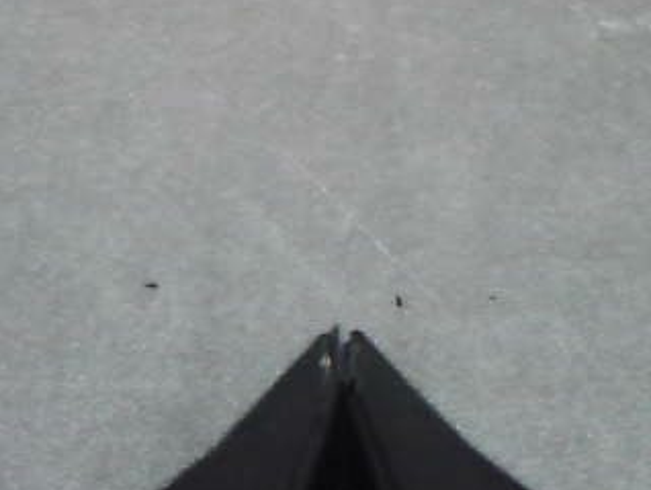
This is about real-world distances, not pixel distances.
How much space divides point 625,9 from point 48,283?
287 mm

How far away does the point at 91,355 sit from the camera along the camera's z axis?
25.2 cm

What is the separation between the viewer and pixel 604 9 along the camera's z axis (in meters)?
0.42

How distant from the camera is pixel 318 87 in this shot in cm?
35.4

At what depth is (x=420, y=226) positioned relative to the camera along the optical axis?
11.73 inches

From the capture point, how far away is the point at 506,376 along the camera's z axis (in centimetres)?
25.5

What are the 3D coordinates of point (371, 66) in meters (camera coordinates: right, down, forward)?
(0.018, -0.071, 0.367)

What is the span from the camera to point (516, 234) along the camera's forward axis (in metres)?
0.30

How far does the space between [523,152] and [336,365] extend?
0.23 m

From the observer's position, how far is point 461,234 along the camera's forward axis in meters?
0.30

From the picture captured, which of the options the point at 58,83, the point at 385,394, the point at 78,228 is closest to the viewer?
the point at 385,394

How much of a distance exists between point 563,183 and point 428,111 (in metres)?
0.06

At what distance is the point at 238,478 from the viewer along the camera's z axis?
91 millimetres

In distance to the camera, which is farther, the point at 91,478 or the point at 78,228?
the point at 78,228

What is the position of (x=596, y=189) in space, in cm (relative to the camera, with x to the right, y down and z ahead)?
(9.3, -1.9, 31.7)

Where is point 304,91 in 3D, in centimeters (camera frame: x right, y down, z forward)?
(-0.8, -5.9, 35.2)

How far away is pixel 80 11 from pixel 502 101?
17.9 centimetres

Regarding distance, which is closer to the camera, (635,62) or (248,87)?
(248,87)

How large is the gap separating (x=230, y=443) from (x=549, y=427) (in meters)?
0.16

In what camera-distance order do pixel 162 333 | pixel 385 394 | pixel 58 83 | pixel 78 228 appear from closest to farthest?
1. pixel 385 394
2. pixel 162 333
3. pixel 78 228
4. pixel 58 83

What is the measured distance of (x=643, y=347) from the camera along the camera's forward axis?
0.27m

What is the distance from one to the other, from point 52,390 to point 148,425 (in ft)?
0.09

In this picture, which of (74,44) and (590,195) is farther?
(74,44)
